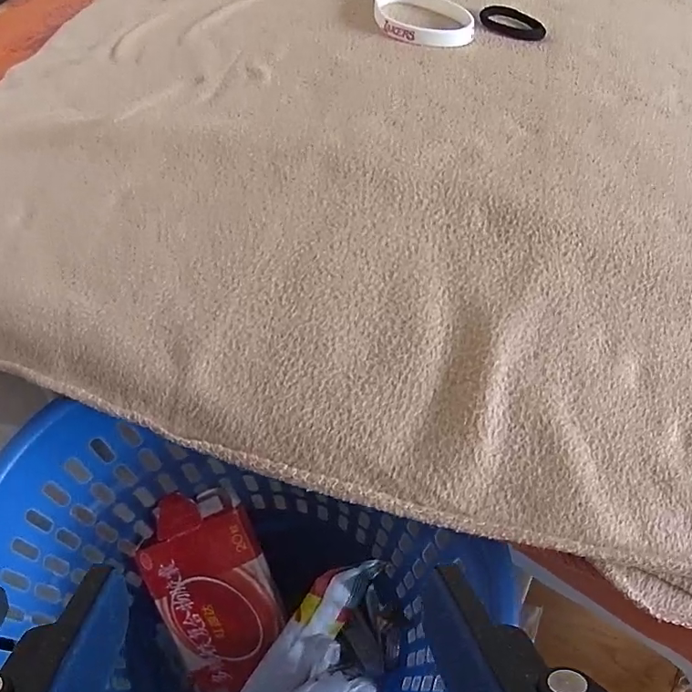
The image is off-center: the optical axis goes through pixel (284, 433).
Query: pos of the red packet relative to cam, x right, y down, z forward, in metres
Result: [-0.048, 0.094, 0.363]
